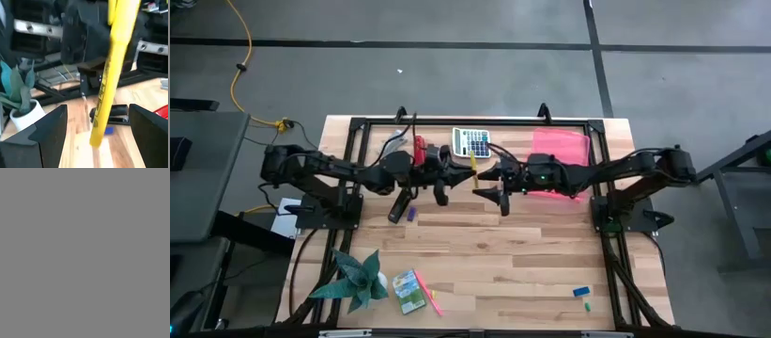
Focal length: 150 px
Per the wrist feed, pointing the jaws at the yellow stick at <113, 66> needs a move up.
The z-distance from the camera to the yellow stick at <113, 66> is 10 cm.
